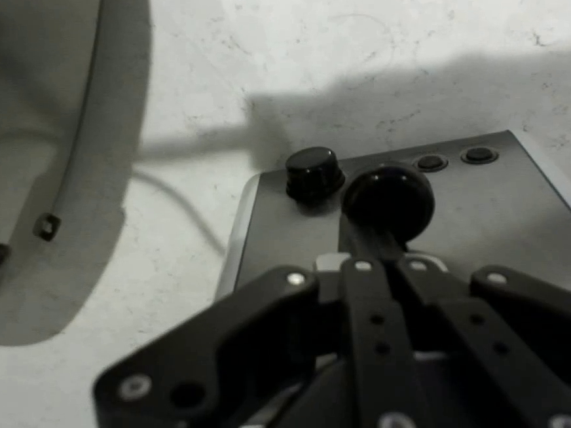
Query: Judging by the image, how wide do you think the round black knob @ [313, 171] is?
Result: 2.6 cm
